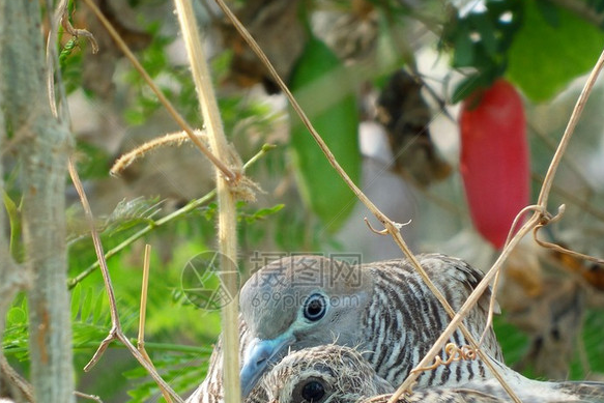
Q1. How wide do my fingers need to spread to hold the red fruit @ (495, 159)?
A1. 0.017 metres

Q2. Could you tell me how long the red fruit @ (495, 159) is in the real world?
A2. 0.042 metres

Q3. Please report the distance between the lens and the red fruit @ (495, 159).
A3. 0.354 metres

